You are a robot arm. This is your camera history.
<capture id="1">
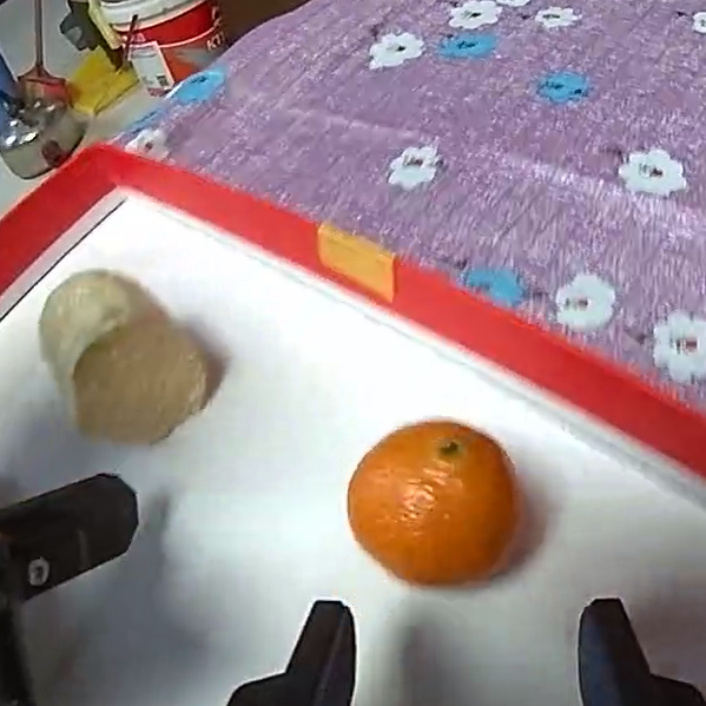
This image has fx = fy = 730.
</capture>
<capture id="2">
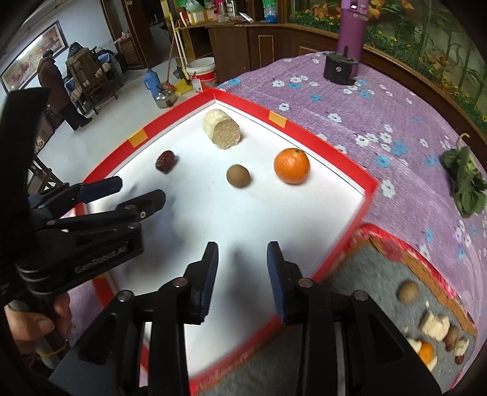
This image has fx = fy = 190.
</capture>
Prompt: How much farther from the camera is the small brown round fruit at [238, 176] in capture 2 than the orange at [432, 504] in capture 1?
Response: 40 millimeters

